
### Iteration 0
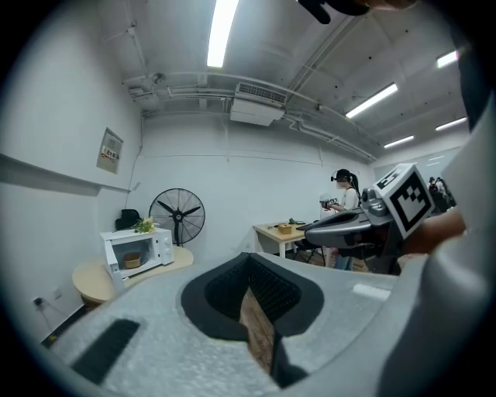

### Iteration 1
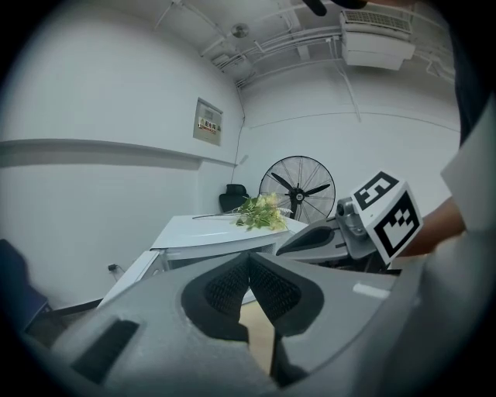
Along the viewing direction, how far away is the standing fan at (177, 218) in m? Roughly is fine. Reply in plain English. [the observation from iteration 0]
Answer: It's roughly 1.5 metres from the lens.
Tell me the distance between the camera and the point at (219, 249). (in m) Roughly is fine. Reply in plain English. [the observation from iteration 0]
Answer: I'd say 2.1 metres.
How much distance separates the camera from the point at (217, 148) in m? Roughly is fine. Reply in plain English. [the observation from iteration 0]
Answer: It's about 2.2 metres away.
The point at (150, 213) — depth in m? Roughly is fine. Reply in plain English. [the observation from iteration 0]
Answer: That's 1.3 metres.
